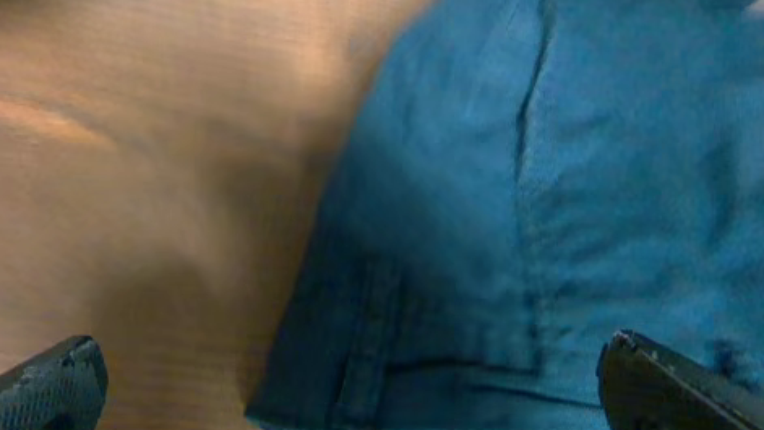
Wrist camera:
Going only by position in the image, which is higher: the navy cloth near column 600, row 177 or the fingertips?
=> the navy cloth near column 600, row 177
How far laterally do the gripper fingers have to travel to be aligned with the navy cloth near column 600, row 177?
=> 4.8 inches to the right
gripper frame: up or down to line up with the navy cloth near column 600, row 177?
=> down
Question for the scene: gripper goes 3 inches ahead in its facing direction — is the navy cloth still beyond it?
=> yes
